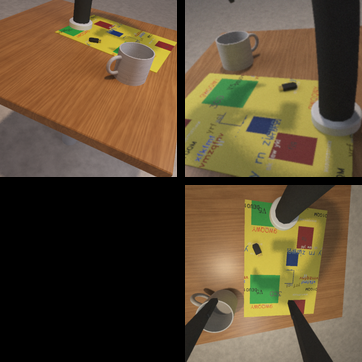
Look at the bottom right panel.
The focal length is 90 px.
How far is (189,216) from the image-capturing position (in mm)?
235

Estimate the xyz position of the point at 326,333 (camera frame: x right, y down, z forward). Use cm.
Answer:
(73.8, 85.7, 141.3)

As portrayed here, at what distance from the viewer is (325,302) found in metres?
0.397

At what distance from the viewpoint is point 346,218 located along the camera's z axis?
358mm

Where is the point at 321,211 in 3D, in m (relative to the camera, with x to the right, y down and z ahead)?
(0.158, -0.206, 0.328)

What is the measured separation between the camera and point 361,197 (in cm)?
118.9

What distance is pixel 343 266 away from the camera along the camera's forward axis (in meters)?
0.388

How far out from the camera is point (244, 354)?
1.153m

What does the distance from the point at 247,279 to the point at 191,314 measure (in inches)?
8.51

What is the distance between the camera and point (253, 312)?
1.069 ft

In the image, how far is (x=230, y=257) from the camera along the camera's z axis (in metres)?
0.280

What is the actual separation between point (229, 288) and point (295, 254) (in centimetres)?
25.4

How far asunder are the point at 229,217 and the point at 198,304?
25.5cm

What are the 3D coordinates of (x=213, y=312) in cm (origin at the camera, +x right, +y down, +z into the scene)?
(-19.7, 12.8, 28.6)

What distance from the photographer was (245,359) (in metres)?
1.168

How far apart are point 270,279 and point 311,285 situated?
16.0 cm

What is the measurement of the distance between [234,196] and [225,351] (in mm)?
1515

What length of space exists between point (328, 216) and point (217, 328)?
1.626 feet
